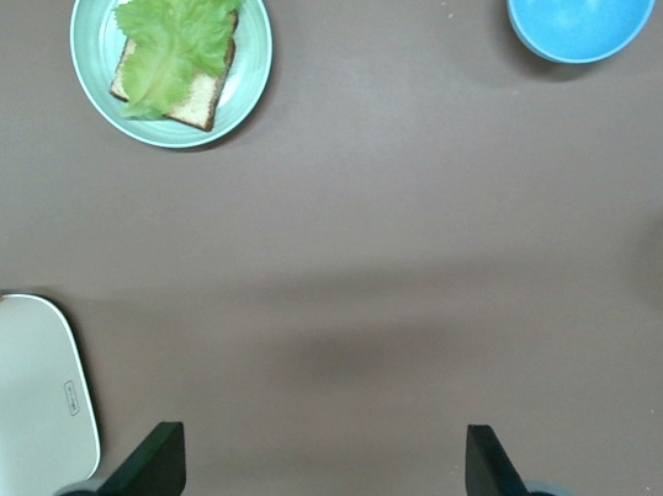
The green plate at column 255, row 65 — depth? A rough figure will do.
49 centimetres.
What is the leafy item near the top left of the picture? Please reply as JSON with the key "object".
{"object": "lettuce leaf"}
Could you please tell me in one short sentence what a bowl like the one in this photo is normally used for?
It is normally used for holding or serving food.
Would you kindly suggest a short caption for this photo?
Tabletop scene from a gripper's view
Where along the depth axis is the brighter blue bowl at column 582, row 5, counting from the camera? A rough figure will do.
46 centimetres.
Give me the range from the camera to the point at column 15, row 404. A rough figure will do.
44 centimetres.
